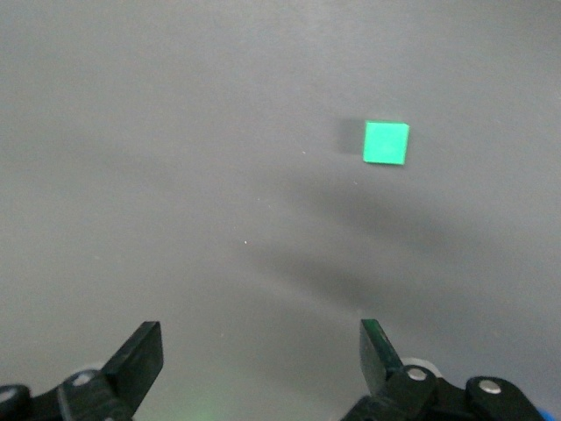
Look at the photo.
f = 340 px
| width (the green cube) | 3.7 cm. |
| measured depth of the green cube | 30.6 cm. |
